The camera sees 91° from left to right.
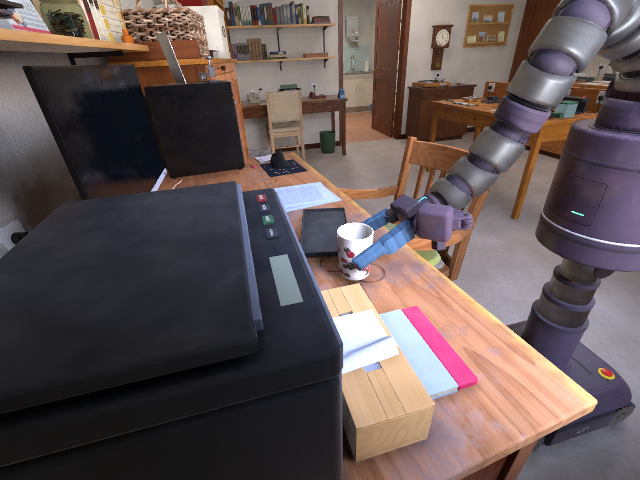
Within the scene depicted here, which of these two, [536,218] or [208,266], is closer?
[208,266]

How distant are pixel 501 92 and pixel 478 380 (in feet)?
12.082

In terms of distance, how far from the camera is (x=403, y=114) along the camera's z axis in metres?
5.108

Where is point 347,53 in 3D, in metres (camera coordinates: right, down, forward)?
(0.682, -4.622, 7.804)

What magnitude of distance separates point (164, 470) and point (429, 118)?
5.284 meters

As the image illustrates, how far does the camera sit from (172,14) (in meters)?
1.435

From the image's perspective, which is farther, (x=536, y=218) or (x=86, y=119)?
(x=536, y=218)

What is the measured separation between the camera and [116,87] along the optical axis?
88.0 centimetres

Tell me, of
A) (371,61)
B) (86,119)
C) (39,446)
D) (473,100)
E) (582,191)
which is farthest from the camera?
(371,61)

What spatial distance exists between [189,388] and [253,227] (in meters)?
0.250

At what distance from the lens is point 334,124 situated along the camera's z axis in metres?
4.848

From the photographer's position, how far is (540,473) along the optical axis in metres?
1.054

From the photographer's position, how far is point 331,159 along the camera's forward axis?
14.509ft

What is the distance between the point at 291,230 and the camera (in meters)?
0.442

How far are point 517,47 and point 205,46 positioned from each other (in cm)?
536.7

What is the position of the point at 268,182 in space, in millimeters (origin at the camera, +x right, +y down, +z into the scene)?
(-222, -248, 1360)

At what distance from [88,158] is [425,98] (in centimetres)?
485.3

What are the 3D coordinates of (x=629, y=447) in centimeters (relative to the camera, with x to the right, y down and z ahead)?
(109.1, 73.2, 111.0)

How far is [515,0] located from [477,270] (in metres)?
4.986

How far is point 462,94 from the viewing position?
473.4cm

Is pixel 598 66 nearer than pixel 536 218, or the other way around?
pixel 536 218

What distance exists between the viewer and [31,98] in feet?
3.294

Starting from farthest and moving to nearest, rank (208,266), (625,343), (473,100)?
(473,100) → (625,343) → (208,266)
